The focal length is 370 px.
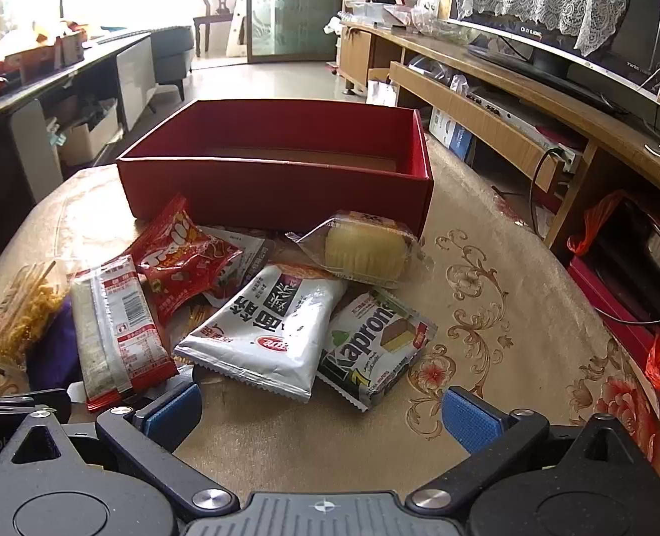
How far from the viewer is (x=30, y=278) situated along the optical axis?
21.8 centimetres

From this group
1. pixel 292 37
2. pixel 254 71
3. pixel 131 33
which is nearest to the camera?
pixel 131 33

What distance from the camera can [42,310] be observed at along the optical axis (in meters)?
0.212

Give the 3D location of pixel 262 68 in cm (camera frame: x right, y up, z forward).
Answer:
(-45.0, 136.8, 225.0)

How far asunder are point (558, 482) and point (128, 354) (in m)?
0.220

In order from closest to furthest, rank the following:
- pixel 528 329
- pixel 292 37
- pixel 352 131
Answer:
pixel 528 329 < pixel 352 131 < pixel 292 37

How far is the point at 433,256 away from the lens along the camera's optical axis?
1.043ft

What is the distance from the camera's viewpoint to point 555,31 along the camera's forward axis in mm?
588

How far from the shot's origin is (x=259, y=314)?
0.694ft

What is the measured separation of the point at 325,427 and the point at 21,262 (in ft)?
1.142

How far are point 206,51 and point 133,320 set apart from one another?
358.7 cm

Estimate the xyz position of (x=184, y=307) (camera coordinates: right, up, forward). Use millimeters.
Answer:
(-103, -26, 248)

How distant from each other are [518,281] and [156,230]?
0.314 metres

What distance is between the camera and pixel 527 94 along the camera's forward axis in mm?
479

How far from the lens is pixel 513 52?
90.4cm

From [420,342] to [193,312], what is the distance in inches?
6.05

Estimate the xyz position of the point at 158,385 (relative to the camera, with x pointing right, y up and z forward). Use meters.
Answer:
(-0.103, -0.069, 0.198)

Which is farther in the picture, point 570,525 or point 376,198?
point 376,198

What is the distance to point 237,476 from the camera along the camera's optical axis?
0.175m

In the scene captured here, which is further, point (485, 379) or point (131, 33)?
point (131, 33)

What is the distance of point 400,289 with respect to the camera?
11.29 inches

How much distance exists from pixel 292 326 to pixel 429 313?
11.3cm

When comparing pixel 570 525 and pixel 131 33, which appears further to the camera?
pixel 131 33
